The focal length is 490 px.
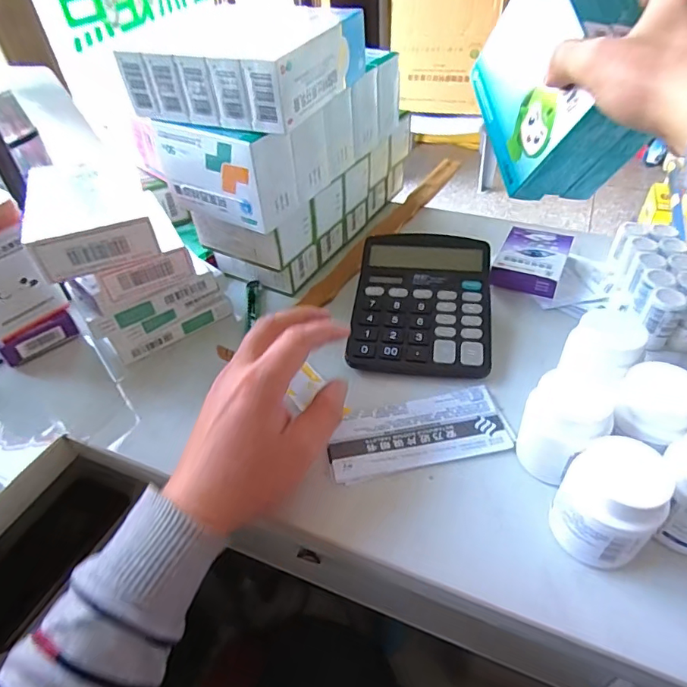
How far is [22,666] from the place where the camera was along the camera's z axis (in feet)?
0.755

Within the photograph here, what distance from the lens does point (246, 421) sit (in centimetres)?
27.0

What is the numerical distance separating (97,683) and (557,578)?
24.2cm

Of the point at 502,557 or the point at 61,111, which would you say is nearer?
the point at 502,557

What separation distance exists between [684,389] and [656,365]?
0.021m

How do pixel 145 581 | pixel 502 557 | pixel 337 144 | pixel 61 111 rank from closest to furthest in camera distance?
pixel 145 581
pixel 502 557
pixel 337 144
pixel 61 111

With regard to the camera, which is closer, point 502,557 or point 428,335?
point 502,557

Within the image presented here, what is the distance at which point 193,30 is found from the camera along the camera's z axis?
1438 mm

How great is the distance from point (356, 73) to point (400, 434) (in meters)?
0.288

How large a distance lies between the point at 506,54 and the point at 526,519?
34.6 centimetres

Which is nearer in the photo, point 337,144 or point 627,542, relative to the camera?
point 627,542

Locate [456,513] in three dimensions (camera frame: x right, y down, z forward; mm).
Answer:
(72, 109, 307)

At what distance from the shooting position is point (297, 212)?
0.400 m

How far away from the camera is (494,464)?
325 millimetres

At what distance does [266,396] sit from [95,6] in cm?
127.2

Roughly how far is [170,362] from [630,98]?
1.287ft

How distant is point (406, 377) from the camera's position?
382 mm

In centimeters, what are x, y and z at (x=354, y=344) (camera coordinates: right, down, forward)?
(0.9, 0.1, 40.2)

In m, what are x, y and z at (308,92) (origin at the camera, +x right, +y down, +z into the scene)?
(-0.023, -0.170, 0.333)

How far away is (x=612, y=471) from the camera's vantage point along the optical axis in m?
0.248

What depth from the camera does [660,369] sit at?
295 mm

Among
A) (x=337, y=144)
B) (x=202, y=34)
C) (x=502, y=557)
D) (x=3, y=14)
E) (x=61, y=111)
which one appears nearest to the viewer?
(x=502, y=557)

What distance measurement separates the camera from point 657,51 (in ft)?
0.841
